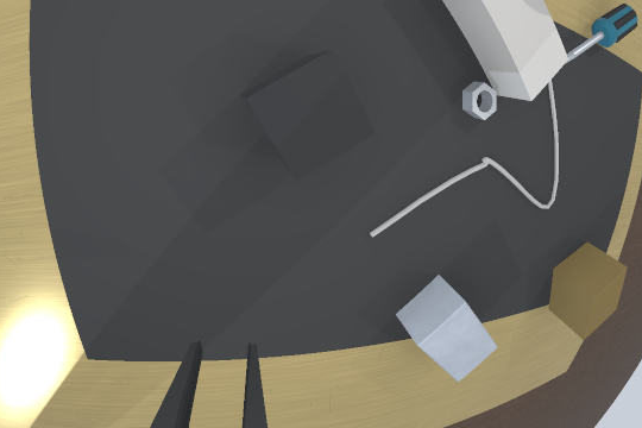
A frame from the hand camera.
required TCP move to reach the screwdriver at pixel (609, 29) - right: 26.8 cm, then up: 16.4 cm, then forward: 10.2 cm
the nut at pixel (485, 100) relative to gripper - right: 14.6 cm, then up: 9.0 cm, then forward: 9.4 cm
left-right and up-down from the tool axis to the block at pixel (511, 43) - right: 14.3 cm, then up: 12.5 cm
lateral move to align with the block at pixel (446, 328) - right: 12.8 cm
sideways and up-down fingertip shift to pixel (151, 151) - left: 4.1 cm, then up: 6.2 cm
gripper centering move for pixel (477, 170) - right: 14.6 cm, then up: 4.6 cm
